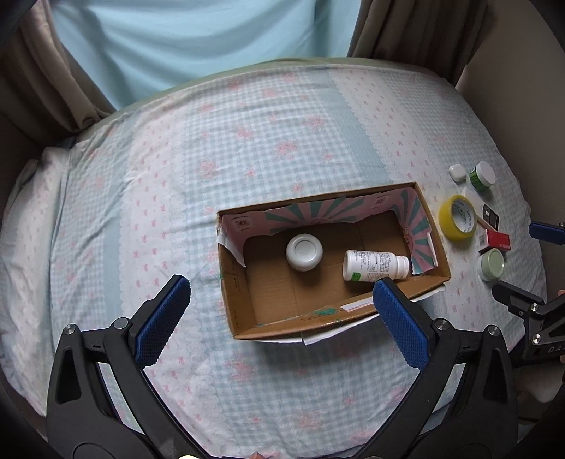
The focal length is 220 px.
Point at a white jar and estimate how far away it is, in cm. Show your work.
Location: (304, 252)
Opposite edges: (304, 233), (304, 271)
Apparent size = 271 - 233 = 38 px
Real size ≈ 5.8 cm
Depth = focal length * real size / apparent size = 220 * 5.8 / 38 = 33.6 cm
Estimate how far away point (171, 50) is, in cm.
60.4
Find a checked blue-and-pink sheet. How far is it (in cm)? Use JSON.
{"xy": [177, 177], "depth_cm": 43.6}
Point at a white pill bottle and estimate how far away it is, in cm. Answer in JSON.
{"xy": [374, 266], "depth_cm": 30.7}
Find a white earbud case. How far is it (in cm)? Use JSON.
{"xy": [457, 172], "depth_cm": 41.0}
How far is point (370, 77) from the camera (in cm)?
55.7
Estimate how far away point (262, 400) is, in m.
0.267
